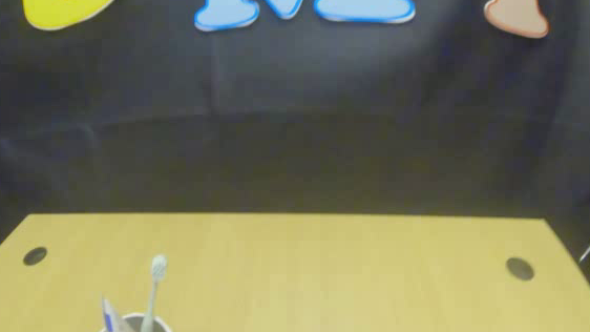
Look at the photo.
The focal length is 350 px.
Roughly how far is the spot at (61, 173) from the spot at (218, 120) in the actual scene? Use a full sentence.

In the real scene, the spot at (61, 173) and the spot at (218, 120) are separated by 44.2 centimetres, point to point.

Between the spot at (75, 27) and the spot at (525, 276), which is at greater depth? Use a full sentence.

Ranking the spot at (75, 27) and the spot at (525, 276) by depth, the farther comes out as the spot at (75, 27).

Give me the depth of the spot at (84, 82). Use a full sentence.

Measured from the camera, the spot at (84, 82) is 59.1 centimetres away.

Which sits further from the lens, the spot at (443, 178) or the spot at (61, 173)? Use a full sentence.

From the camera's viewpoint, the farther of the spot at (61, 173) and the spot at (443, 178) is the spot at (61, 173).

